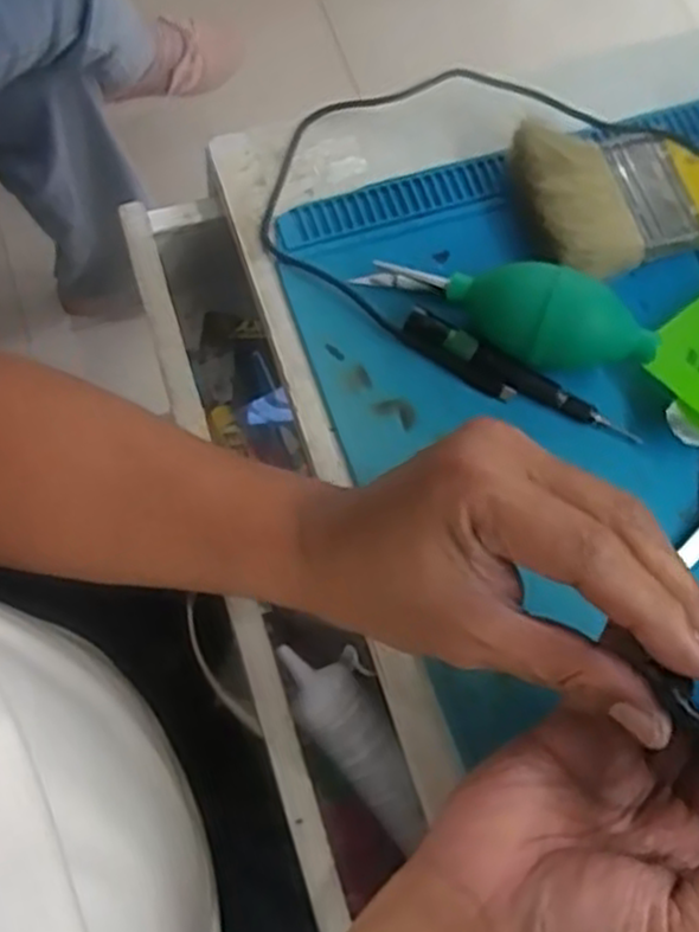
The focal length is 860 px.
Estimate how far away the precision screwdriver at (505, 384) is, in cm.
44.1
